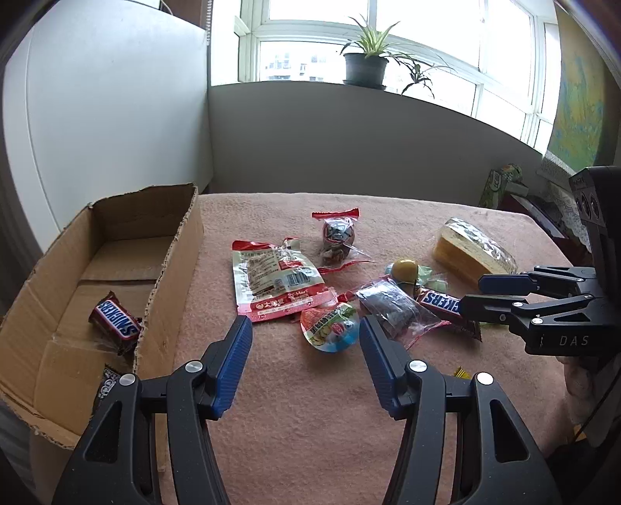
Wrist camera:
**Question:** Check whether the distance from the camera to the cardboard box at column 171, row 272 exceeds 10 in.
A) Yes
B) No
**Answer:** B)

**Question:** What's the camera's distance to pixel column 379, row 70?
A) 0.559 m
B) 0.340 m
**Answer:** A)

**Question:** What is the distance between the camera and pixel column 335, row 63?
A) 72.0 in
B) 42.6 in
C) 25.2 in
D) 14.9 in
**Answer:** B)

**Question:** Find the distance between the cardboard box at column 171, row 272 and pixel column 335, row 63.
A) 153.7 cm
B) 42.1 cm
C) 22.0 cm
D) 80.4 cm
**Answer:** A)

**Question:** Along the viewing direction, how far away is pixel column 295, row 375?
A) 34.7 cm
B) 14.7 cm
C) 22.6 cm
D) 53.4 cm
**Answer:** B)

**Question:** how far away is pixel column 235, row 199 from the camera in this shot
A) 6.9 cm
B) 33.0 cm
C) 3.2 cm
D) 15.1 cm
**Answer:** B)

